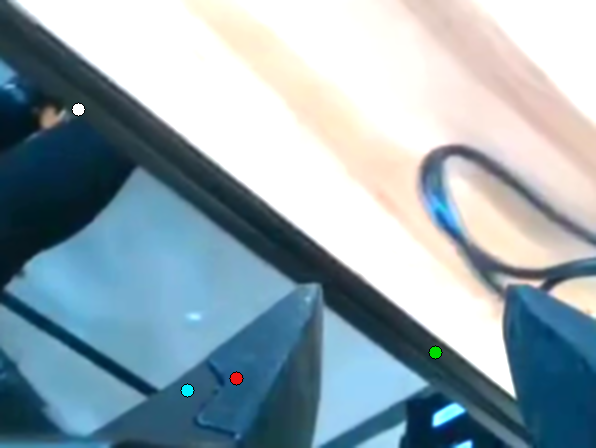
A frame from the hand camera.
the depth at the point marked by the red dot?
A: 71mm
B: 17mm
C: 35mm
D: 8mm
A
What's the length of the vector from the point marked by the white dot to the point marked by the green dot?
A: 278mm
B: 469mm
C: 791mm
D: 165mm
D
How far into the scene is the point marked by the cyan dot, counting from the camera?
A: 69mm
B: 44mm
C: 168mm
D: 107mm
A
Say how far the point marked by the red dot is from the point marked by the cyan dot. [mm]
6mm.
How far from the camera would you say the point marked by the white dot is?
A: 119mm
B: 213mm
B
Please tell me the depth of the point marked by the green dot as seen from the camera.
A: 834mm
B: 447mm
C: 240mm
C
